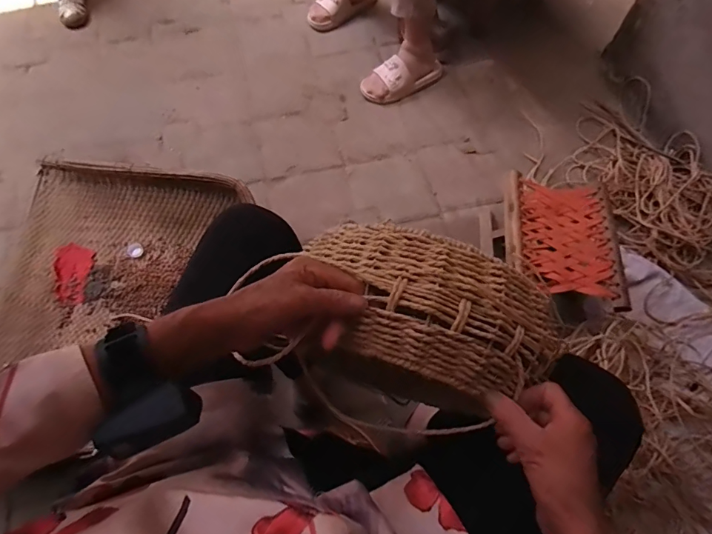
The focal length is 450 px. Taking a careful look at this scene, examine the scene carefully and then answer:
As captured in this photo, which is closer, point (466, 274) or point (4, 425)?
point (4, 425)

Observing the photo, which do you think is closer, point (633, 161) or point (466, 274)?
point (466, 274)

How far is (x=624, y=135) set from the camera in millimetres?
1294

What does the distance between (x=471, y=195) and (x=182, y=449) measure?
944 mm

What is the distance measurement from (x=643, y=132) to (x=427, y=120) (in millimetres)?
608

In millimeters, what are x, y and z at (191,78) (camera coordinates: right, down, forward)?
(-483, -553, 1312)

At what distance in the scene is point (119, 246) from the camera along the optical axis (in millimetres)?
1047

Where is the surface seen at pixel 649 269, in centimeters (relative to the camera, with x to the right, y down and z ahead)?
(69.7, 0.5, 106.0)

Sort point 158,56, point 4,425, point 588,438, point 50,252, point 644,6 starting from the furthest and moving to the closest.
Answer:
1. point 158,56
2. point 644,6
3. point 50,252
4. point 588,438
5. point 4,425

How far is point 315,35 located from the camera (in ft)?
4.647

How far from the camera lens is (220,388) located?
440 mm

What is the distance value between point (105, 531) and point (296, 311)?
184 millimetres

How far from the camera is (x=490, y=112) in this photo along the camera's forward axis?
1.309 m

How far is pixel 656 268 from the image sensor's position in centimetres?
106.0

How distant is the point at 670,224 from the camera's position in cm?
110.6

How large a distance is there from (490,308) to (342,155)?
2.961 ft

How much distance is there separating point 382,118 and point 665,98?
2.483 feet

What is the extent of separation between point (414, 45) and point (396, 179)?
373mm

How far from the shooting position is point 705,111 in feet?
3.638

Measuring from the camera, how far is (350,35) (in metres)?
1.409

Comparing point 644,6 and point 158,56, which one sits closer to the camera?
point 644,6

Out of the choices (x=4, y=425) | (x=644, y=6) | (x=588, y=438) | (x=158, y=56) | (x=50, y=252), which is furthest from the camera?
(x=158, y=56)

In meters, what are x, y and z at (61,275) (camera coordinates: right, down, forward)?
(-0.662, 0.020, 1.002)
